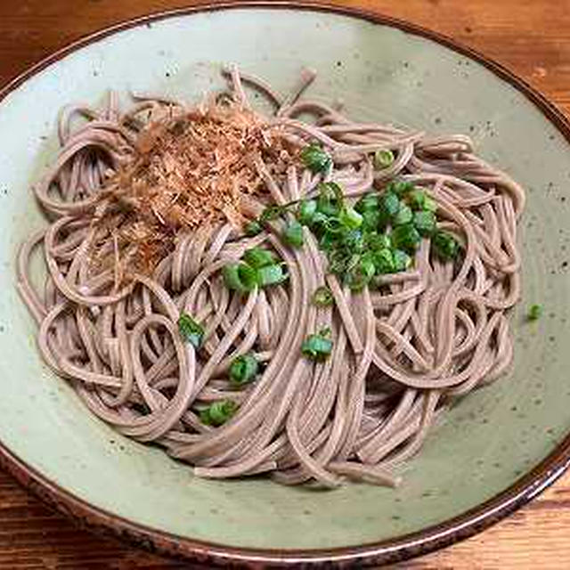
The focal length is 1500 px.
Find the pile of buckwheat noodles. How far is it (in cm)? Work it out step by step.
Pixel: (271, 324)
Edges: (18, 285), (506, 317)
Size in the image = √((506 - 18)² + (317 - 285)²) = 489 px
Physical size ≈ 16.8 cm
Distance from the camera = focal length · physical size / size in the image = 1500 · 16.8 / 489 = 51.5 cm
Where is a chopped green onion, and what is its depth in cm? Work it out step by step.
Pixel: (218, 412)
Edges: (201, 419), (237, 404)
Size in the image = √((237 - 201)² + (419 - 404)²) = 39 px
Physical size ≈ 1.3 cm
Distance from the camera = focal length · physical size / size in the image = 1500 · 1.3 / 39 = 50.0 cm
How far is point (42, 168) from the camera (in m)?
0.54
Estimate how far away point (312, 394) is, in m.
0.50
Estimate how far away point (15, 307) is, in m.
0.51
